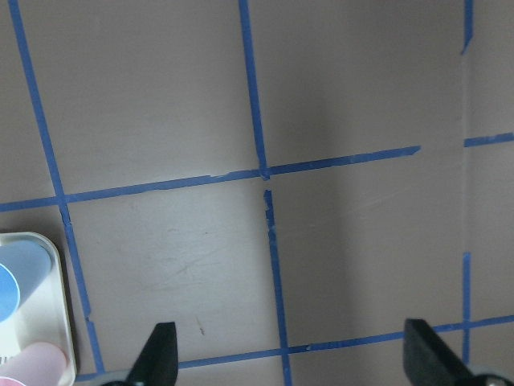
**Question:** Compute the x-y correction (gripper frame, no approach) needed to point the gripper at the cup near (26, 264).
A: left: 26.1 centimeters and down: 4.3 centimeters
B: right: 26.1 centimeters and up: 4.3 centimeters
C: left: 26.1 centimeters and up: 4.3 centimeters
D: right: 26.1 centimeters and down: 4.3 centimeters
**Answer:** A

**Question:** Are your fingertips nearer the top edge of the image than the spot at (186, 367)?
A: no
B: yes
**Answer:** B

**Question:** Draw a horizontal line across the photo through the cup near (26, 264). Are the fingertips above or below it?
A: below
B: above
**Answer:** A

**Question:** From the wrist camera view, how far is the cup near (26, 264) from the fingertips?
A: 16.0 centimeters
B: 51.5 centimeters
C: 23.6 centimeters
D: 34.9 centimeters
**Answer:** D

